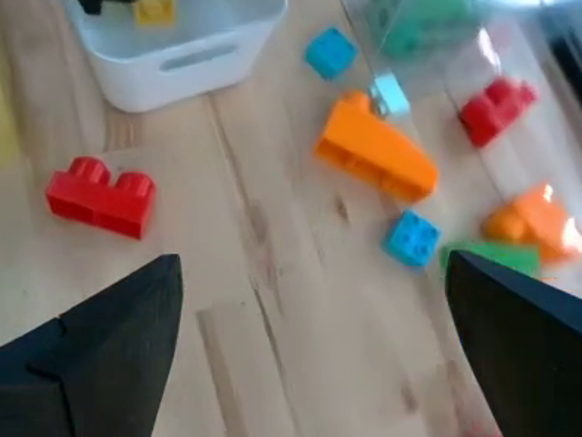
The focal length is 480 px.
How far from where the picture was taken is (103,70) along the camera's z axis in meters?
0.298

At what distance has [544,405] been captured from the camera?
0.253 feet

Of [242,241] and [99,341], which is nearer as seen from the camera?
[99,341]

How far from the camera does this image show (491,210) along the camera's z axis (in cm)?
40.7

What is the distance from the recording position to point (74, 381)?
0.061 metres

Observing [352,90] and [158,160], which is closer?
[158,160]

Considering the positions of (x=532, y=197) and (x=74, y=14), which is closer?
(x=74, y=14)

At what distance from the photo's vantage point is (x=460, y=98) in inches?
17.12

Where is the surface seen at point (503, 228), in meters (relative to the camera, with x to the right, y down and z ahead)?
(0.165, 0.007, 0.378)

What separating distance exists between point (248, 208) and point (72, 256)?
0.409 ft

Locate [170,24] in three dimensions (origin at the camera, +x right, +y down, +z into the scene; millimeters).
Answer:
(-98, -157, 380)

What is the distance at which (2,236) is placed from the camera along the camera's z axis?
1.019 ft

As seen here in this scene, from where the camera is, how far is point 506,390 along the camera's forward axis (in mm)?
87

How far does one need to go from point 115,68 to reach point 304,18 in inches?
7.65

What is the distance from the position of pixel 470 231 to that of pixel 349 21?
21.4cm

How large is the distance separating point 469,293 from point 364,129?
0.918ft

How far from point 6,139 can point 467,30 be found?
343 mm

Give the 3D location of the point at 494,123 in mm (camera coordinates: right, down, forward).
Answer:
(168, -79, 398)

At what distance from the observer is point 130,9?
1.235 ft

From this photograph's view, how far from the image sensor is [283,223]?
361 millimetres

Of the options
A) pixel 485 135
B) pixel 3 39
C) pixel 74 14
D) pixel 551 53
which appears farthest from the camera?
pixel 551 53

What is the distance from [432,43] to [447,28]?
0.022 metres

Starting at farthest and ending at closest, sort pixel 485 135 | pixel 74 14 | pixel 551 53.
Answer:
pixel 551 53 → pixel 485 135 → pixel 74 14
